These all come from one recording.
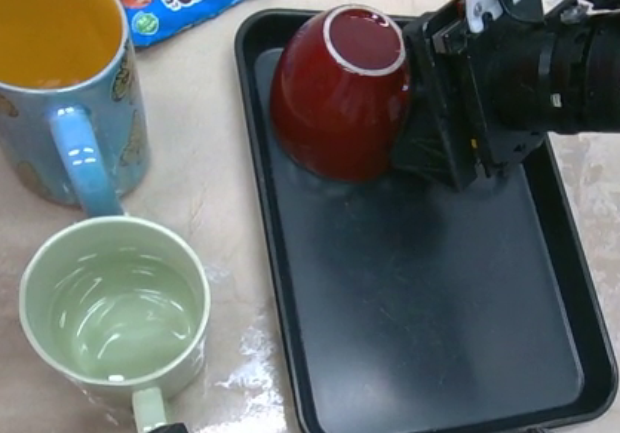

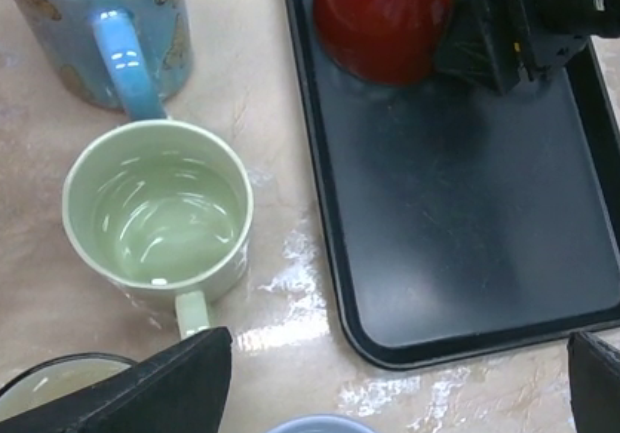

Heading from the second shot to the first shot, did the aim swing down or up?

up

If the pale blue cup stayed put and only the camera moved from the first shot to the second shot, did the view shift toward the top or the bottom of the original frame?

the bottom

